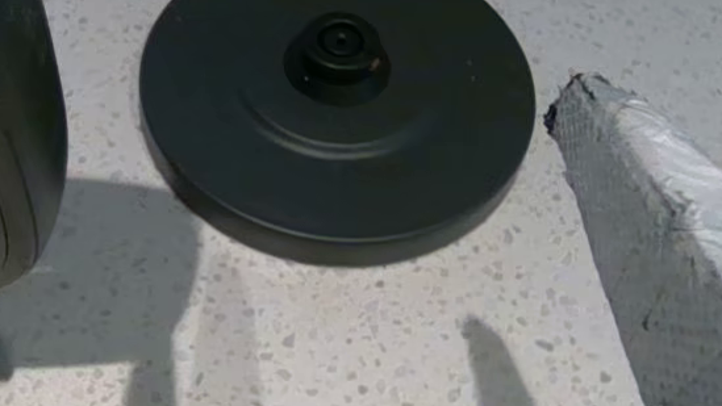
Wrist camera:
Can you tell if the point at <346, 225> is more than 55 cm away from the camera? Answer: No
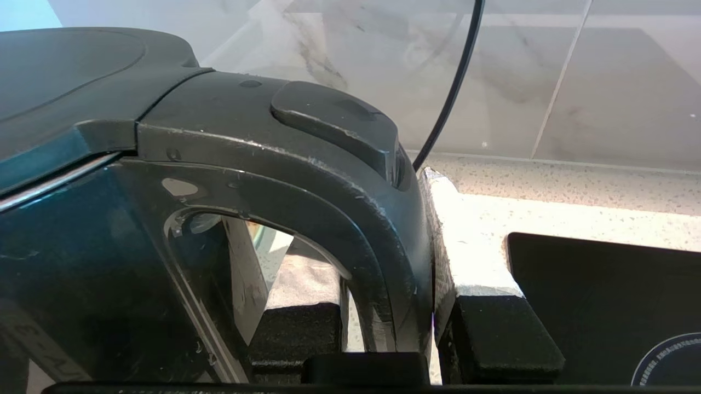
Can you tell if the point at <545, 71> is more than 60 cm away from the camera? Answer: No
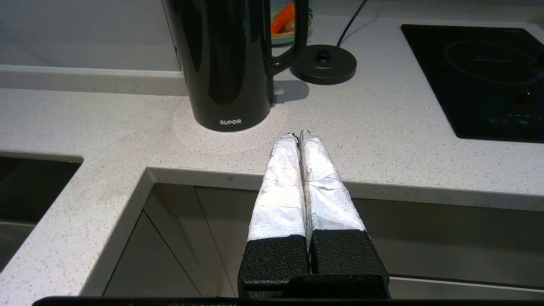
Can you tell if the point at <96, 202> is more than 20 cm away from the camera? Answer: Yes
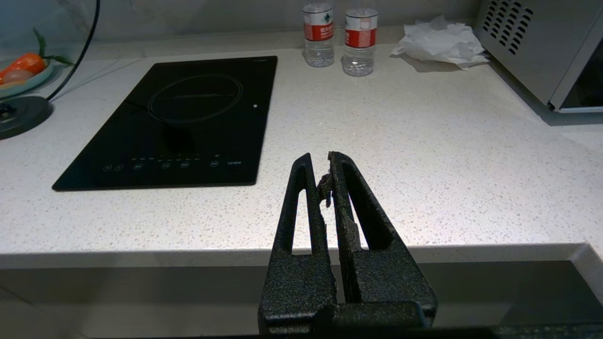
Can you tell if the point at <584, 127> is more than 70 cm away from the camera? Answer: No
